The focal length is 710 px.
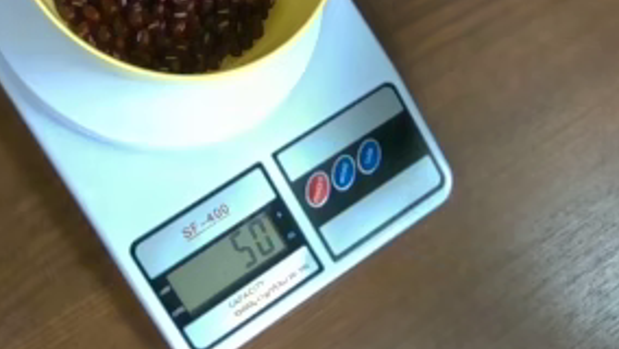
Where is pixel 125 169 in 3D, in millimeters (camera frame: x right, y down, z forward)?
(-77, -2, 289)

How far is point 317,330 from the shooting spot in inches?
12.82

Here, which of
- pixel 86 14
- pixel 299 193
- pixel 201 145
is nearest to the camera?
pixel 86 14

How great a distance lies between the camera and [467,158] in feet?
1.192

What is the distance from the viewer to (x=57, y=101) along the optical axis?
0.273 metres

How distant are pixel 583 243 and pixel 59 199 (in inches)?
10.27

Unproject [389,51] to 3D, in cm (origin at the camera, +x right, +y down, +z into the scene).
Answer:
(3.9, -6.1, 36.1)

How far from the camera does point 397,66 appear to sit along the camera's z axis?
0.360m

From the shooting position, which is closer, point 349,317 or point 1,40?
point 1,40

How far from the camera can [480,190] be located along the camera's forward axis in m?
0.362

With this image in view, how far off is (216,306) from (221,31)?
4.48 inches

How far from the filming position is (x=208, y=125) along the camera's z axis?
28.8 cm

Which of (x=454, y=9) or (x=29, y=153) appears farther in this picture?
(x=454, y=9)

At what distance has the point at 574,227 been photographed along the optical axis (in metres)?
0.374

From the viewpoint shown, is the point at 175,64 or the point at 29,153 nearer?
the point at 175,64

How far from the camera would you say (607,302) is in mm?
373

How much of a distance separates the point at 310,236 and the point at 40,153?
4.89 inches

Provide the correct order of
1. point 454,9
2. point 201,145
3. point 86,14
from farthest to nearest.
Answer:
point 454,9
point 201,145
point 86,14

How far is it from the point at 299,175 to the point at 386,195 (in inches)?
1.70

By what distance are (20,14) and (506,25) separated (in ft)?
0.794

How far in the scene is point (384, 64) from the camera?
1.093 feet

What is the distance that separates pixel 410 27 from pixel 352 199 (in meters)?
0.101

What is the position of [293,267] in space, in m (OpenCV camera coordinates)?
(-0.008, 0.041, 0.310)
